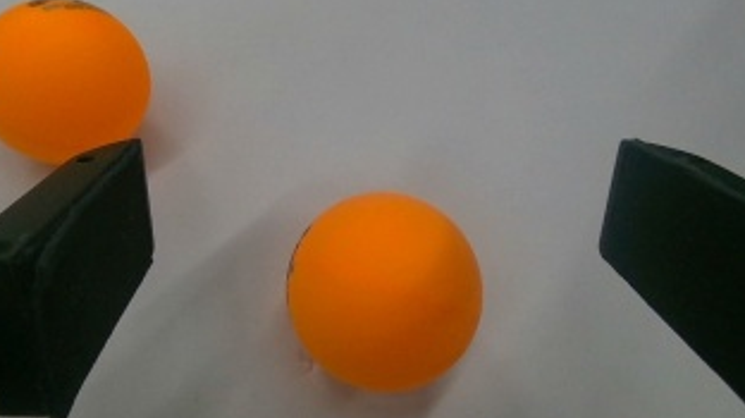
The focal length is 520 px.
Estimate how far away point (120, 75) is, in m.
0.12
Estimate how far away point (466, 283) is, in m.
0.10
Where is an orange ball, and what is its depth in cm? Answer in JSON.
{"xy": [383, 278], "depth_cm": 9.5}
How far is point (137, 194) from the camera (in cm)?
9.2
